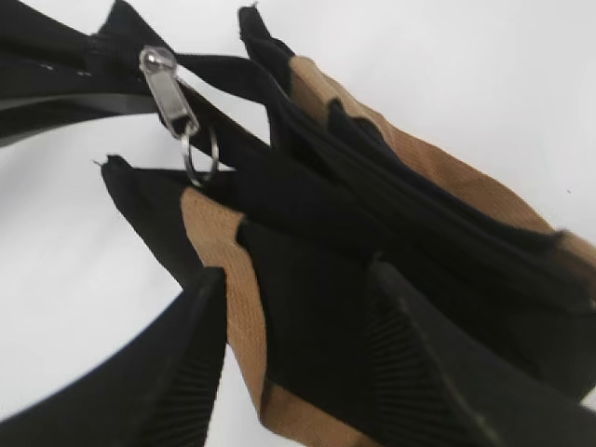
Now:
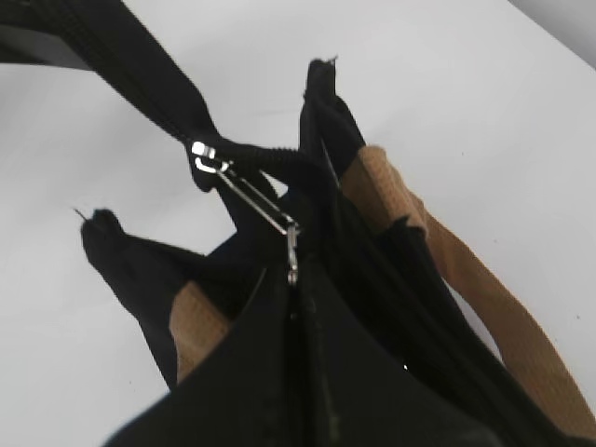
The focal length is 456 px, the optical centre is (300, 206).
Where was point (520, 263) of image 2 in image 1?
[506, 161]
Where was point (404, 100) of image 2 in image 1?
[368, 50]
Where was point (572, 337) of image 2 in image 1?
[569, 212]
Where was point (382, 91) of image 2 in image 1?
[346, 49]
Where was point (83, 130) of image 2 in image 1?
[102, 151]
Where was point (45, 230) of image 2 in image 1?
[92, 240]
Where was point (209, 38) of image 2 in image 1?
[187, 48]
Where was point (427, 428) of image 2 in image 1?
on the gripper
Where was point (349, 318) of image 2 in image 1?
on the gripper
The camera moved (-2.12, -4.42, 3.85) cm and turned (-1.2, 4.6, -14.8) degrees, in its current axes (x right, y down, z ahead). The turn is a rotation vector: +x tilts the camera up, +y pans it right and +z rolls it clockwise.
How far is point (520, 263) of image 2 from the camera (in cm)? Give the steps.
Same point in image 1: (506, 161)
Lens distortion: small
Without the rotation = (506, 161) rotated by (1.2, -4.6, 14.8) degrees = (470, 201)
Shift in y = 201 - 263 = -62 px
Pixels from centre = 201 - 206 = -5 px
Depth = (focal length · move down - pixels from centre · move ahead) / shift = (456 · (-4.42) - (-5) · 3.85) / (-62) = (-2015.52 - (-19.25)) / (-62) = -1996.27 / (-62) = 32.2 cm
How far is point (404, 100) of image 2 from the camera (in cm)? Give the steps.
Same point in image 1: (368, 50)
Lens distortion: small
Without the rotation = (368, 50) rotated by (1.2, -4.6, 14.8) degrees = (370, 59)
Shift in y = 59 - 100 = -41 px
Pixels from centre = 59 - 206 = -147 px
Depth = (focal length · move down - pixels from centre · move ahead) / shift = (456 · (-4.42) - (-147) · 3.85) / (-41) = (-2015.52 - (-565.95)) / (-41) = -1449.57 / (-41) = 35.4 cm
